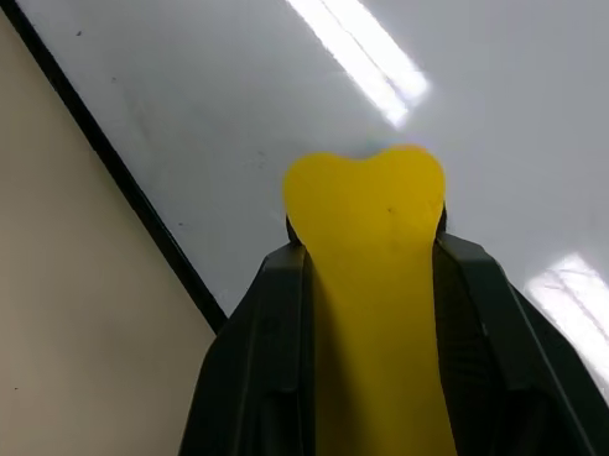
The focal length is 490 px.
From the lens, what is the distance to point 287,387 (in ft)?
0.20

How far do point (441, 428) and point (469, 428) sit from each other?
1.2cm

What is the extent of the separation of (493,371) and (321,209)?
44 mm

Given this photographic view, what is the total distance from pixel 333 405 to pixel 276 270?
0.088 ft

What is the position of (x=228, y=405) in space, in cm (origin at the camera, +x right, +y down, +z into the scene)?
(-0.9, 2.2, 6.2)

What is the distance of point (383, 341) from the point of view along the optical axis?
0.288 ft

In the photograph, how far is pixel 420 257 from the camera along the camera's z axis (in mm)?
91

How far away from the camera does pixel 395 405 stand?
0.08 m

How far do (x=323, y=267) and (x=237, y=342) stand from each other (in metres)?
0.03

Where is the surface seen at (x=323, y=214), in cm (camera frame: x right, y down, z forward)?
(0.4, -0.3, 9.5)

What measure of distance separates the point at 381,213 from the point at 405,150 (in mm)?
16

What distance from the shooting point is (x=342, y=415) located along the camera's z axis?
86mm

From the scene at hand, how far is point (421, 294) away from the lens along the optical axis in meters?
0.09

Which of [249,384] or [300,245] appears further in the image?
[300,245]

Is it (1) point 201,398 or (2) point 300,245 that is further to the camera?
(2) point 300,245

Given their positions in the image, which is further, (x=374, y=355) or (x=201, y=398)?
(x=374, y=355)

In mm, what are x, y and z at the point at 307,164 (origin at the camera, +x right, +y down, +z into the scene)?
(1, -13, 99)

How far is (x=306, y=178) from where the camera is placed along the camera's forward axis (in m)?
0.10

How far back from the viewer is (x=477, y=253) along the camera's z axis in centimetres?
8.3

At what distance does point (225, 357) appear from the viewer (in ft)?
0.22
